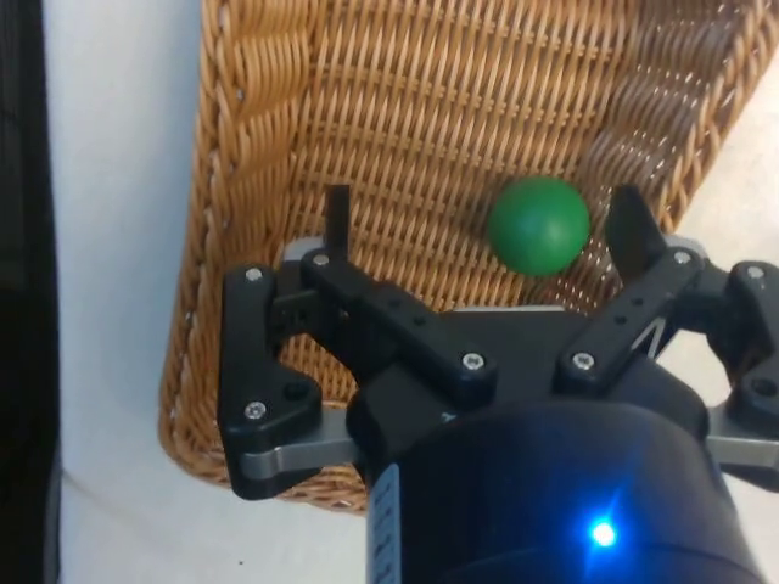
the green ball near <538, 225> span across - 42 mm
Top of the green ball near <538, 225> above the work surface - 52 mm
